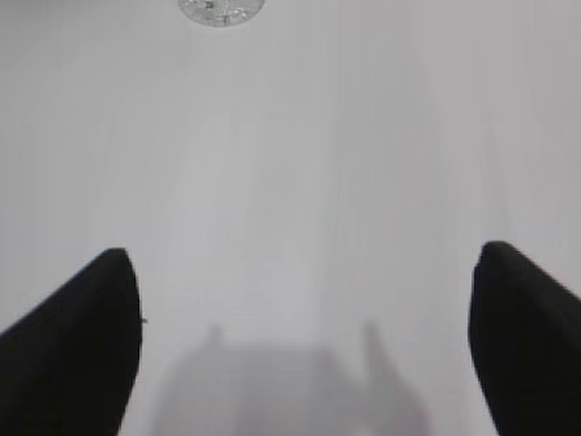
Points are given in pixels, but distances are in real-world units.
Pixel (476, 134) and pixel (546, 141): distance? Roughly is fine.
=> Roughly 4cm.
camera distance: pixel (102, 212) less than pixel (253, 52)?
=> Yes
Give me the range from the camera to pixel (255, 301). Roughly is fine.
=> About 29cm.
need distance pixel (253, 52) to pixel (201, 212)
Roughly is fine.
=> Roughly 11cm.
